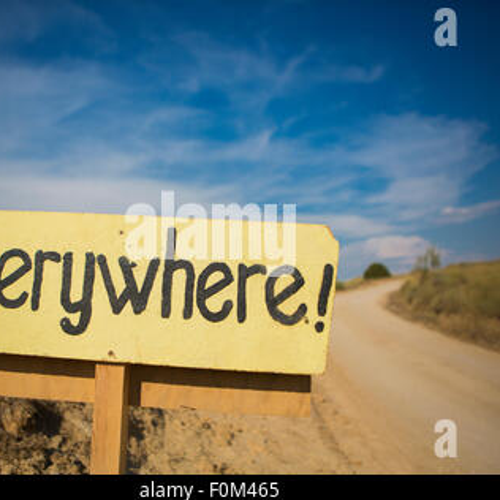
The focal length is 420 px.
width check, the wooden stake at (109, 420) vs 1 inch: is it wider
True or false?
true
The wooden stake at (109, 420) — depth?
22.5 inches
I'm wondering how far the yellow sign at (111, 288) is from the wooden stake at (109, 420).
7.2 inches
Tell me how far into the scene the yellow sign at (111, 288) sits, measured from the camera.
21.5 inches
